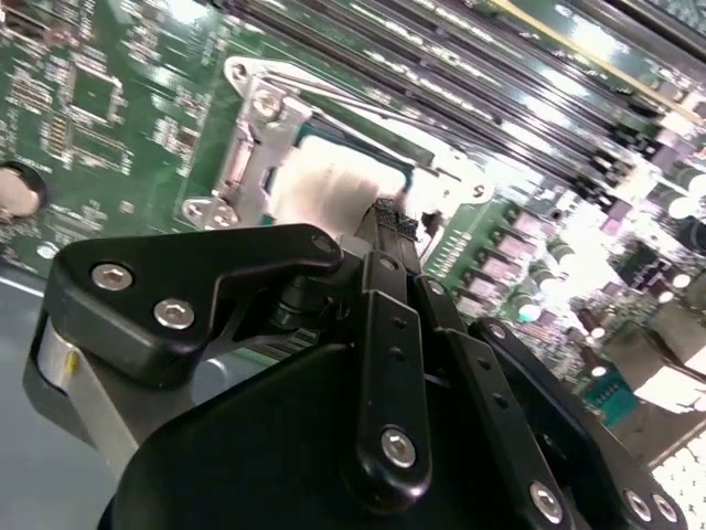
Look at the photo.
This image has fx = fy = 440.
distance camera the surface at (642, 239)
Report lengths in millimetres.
169 millimetres
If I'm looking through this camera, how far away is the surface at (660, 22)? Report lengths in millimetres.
127 millimetres
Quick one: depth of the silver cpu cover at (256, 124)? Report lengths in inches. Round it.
6 inches
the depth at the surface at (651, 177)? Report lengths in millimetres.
141 millimetres
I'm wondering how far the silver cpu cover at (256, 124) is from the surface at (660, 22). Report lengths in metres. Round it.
0.13 metres
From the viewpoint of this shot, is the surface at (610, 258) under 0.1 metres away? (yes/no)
no
